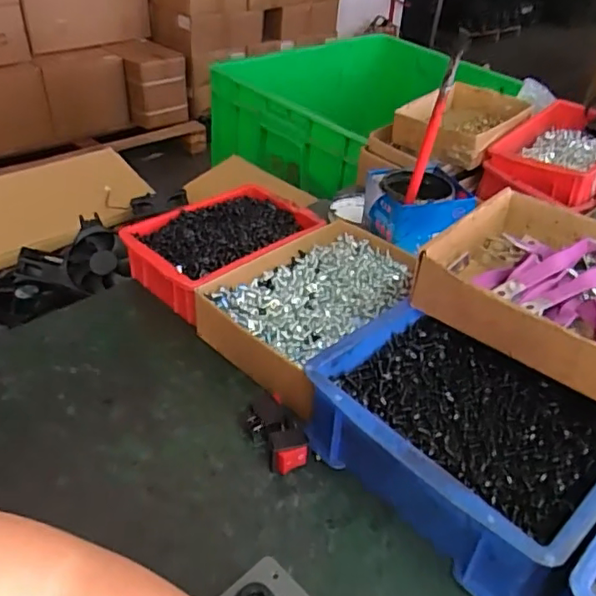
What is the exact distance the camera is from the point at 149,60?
2.292 meters

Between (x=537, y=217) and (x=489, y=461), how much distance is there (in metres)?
0.264

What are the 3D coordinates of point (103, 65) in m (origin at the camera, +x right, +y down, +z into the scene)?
(-0.821, -0.983, 2.405)

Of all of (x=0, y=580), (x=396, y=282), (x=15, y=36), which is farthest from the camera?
(x=15, y=36)

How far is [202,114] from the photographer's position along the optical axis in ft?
8.772

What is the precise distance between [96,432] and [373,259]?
1.080 ft

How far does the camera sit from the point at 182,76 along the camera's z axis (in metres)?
2.508

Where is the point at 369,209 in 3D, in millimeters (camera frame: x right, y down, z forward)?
(84, -103, 667)

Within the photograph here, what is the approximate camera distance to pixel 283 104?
1.034 metres

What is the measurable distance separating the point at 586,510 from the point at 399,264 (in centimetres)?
31.8

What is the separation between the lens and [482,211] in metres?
0.524

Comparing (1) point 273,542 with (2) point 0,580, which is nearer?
(2) point 0,580

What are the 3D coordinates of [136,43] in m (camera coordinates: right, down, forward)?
(-0.706, -1.110, 2.484)

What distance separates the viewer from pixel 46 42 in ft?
7.931

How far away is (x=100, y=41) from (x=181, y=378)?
2.393 m

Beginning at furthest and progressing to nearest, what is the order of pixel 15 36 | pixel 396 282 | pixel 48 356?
pixel 15 36, pixel 396 282, pixel 48 356

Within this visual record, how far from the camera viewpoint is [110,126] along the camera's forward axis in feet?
8.294

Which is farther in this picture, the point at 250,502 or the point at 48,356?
the point at 48,356

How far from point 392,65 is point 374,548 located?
4.342ft

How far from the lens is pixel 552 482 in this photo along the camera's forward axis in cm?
40.2

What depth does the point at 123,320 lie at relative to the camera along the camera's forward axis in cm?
57.8

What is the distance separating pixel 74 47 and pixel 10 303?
2.090 m

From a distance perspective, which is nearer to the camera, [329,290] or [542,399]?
[542,399]
